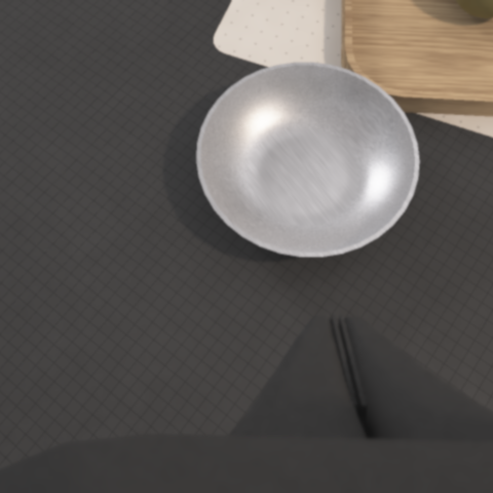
**Is the bowl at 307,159 still farther away than 0.2 metres along the line the tool tip is pointing?**
Yes.

**The spot at 84,325 and the tray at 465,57, which one is more close to the robot fingers? Tell me briefly.**
The spot at 84,325, it's closer.

**Is the tool tip left of the spot at 264,93?**
No.

**Teleop check — nudging the hand 0.2 metres forward, would it still be short of the spot at 264,93?**
Yes.

**In this camera frame, is the spot at 264,93 above or below where the gripper is pointing, i.e. should it move up or down? Tell me briefly.**
Move up in the image.

